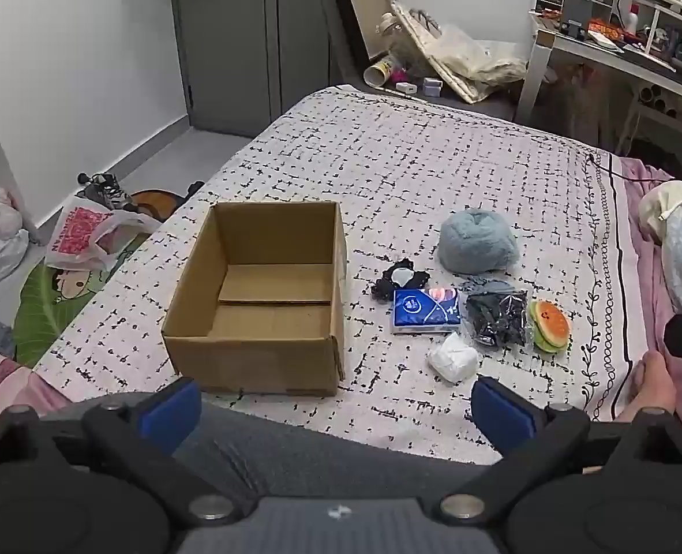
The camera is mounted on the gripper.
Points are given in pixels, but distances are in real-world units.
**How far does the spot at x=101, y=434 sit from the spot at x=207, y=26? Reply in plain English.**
About 180.6 cm, straight-line.

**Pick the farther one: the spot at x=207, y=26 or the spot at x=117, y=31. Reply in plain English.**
The spot at x=207, y=26, it's more distant.

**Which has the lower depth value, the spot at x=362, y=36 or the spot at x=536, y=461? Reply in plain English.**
The nearer one is the spot at x=536, y=461.

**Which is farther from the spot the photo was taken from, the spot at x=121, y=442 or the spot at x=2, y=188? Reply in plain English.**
The spot at x=2, y=188 is the farther one.

